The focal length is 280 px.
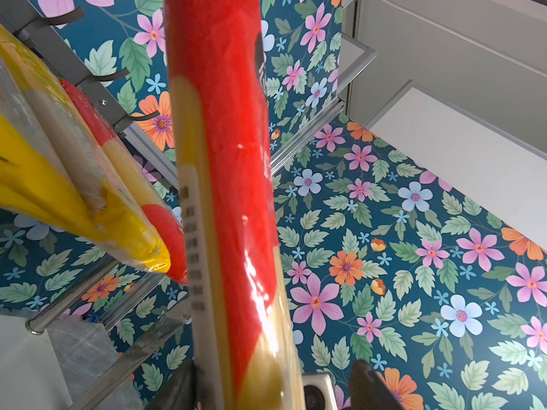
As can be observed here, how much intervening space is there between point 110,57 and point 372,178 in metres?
0.67

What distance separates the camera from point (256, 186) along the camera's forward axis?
79 millimetres

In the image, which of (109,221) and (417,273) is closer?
(109,221)

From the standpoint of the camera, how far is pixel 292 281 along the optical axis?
0.75 meters

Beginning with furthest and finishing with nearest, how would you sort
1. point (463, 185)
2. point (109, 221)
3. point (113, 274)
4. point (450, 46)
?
point (450, 46), point (463, 185), point (113, 274), point (109, 221)

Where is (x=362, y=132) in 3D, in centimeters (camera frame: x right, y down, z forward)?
(28.0, -21.3, 88.5)

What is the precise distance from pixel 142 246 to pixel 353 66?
3.454ft

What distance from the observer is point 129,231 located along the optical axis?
0.534 feet

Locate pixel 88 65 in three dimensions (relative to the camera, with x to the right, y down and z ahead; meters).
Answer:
(-0.267, -0.188, 0.413)

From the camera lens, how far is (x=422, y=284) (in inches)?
26.69

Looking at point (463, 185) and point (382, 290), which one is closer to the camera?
point (382, 290)

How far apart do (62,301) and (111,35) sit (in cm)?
40.0

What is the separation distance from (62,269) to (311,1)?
0.75 m

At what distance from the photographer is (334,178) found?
84.1 centimetres

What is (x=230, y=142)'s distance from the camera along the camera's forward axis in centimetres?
7.6

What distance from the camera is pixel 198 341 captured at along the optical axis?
3.02 inches

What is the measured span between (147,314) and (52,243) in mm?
341

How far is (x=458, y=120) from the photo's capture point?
87.9cm

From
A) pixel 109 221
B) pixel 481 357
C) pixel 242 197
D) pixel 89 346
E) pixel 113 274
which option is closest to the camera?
pixel 242 197

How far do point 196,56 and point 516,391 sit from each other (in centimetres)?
82.7

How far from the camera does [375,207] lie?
778mm

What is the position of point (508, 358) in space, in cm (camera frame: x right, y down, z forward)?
(51.5, 31.5, 58.6)
